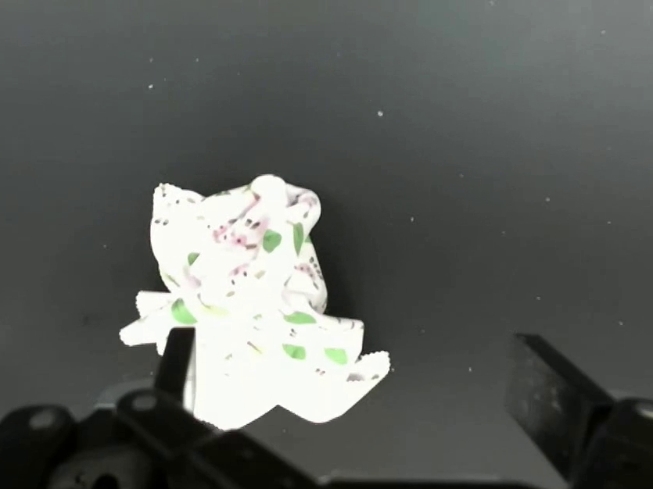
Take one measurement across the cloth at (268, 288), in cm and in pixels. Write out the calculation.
Actual span: about 12.0 cm
Edge pixels: (240, 383), (300, 188)
Span in pixels = sqrt((300 - 240)^2 + (383 - 188)^2) = 204 px
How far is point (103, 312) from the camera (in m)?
0.357
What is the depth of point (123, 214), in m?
0.332
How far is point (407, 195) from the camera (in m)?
0.312
